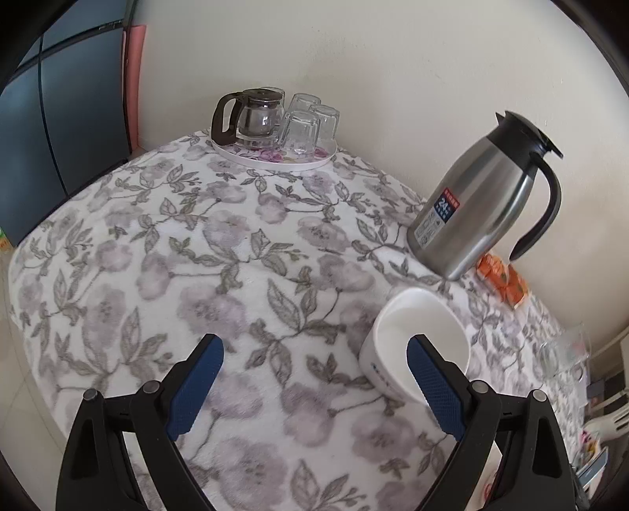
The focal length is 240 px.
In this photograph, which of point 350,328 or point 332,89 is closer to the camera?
point 350,328

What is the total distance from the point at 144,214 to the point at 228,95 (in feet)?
0.836

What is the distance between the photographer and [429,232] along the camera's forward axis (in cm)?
32.4

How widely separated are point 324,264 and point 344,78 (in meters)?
0.450

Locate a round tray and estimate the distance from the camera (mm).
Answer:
(274, 161), 391 mm

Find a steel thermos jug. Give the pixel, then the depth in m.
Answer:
(476, 208), 0.254 m

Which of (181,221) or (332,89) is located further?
(332,89)

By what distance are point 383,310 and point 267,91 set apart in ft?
1.444

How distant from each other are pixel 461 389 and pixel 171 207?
361 mm

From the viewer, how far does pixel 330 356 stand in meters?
0.233

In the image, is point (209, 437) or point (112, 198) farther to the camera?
point (112, 198)

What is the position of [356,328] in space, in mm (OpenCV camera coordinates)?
(47, 64, 258)

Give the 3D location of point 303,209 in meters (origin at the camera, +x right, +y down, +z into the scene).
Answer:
(-0.015, -0.090, 0.349)

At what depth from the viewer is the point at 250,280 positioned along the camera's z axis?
0.846ft

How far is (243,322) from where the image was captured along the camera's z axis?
0.754 feet

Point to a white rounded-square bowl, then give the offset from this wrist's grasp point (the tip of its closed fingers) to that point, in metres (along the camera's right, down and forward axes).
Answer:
(416, 314), offset (0.115, 0.014, 0.119)

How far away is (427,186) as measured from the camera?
0.481 m

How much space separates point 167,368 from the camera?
181 millimetres

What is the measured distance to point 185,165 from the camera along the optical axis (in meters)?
0.349

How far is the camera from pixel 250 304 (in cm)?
24.2
